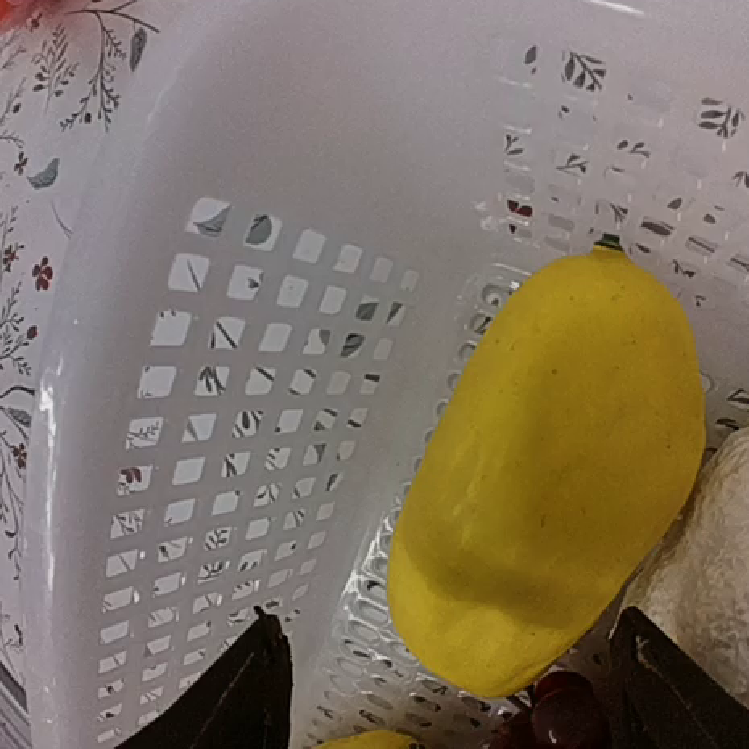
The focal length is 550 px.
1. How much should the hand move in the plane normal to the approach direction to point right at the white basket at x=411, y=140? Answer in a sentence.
Aligning the claw with the white basket at x=411, y=140 in the gripper frame takes 0.3 inches left and 3.2 inches up.
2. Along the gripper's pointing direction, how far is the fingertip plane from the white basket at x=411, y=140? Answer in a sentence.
The forward distance from the fingertips along the tool axis to the white basket at x=411, y=140 is 1.8 inches.
